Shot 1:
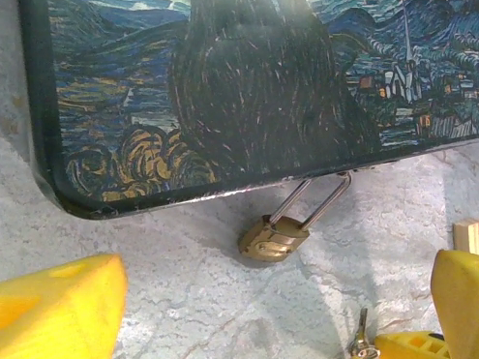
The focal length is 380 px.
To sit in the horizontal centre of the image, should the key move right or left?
Left
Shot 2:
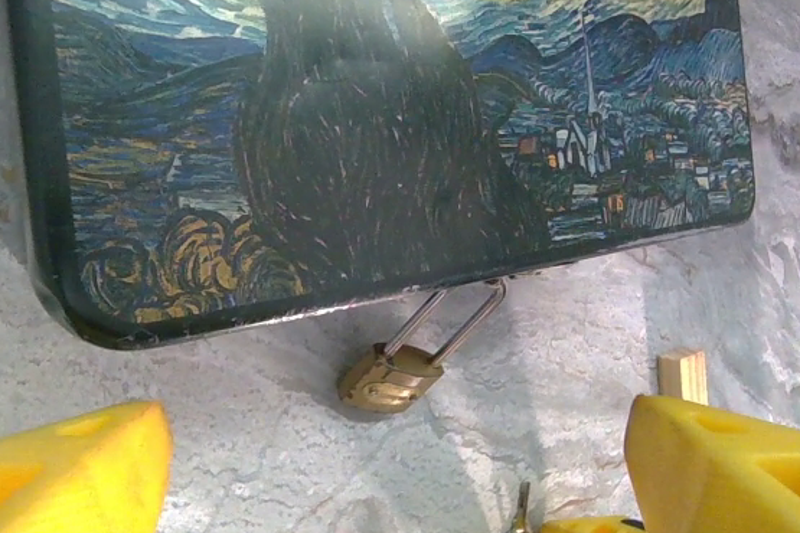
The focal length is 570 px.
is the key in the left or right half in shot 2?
Right
